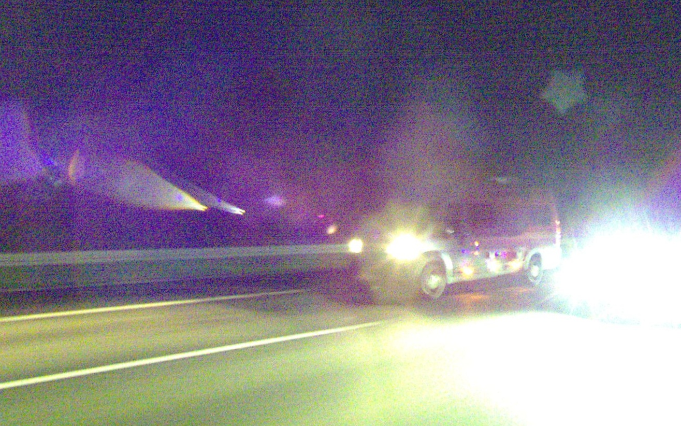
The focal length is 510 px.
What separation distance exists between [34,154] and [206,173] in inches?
285

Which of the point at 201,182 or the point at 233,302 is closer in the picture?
the point at 233,302

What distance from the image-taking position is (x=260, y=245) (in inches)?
788

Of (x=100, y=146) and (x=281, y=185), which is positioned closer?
(x=100, y=146)

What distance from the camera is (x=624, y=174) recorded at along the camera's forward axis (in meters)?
46.0

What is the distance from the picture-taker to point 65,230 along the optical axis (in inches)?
664

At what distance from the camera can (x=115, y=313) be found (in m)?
8.58

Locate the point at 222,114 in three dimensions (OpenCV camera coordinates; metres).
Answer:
(-5.68, -4.58, 24.87)

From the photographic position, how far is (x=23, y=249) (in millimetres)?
13065

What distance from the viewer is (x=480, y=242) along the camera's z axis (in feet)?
37.8

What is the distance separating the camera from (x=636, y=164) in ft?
148

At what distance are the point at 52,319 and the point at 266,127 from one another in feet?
50.0

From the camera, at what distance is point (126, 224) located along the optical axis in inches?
678

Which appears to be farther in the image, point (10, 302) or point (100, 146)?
point (100, 146)

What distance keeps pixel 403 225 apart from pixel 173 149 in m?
15.9

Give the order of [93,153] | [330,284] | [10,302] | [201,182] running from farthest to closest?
[201,182] > [93,153] > [330,284] > [10,302]

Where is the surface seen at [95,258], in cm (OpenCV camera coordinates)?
(-652, 116, 1365)

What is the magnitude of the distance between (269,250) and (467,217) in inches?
304

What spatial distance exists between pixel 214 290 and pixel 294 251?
632cm

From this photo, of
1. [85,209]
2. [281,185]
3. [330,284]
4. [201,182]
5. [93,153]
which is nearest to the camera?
[330,284]

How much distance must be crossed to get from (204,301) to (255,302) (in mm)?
1055

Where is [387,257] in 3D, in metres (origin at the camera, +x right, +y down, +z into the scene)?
(0.99, 0.92, 10.89)

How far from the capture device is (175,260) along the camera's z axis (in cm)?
1523
